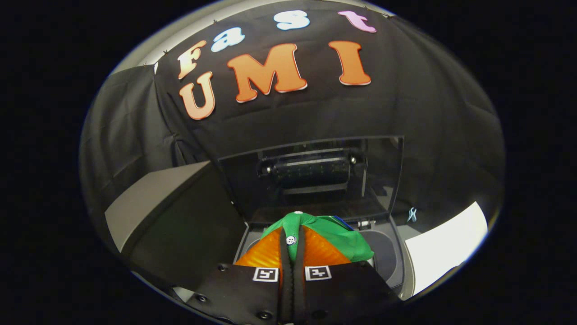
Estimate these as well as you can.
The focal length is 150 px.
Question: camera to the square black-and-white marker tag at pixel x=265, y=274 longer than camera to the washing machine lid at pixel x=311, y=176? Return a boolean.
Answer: false

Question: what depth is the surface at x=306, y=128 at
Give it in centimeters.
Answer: 76.6

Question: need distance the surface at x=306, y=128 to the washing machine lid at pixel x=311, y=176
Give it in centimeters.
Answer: 55.5

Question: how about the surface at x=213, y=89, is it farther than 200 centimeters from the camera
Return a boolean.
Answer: false

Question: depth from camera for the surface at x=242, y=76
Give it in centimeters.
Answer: 62.6

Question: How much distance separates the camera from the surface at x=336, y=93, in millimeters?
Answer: 624

